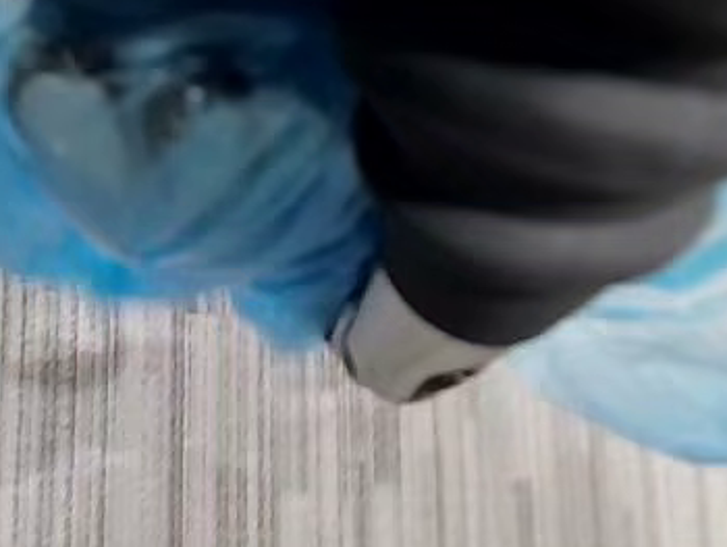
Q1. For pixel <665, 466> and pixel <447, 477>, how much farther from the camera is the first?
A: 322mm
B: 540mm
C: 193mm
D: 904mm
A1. C

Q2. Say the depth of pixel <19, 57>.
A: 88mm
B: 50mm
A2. A

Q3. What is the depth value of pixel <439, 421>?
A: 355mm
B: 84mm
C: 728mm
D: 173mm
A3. C

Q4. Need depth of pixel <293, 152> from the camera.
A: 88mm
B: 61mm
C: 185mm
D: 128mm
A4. A

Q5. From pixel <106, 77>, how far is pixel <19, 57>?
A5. 14mm.

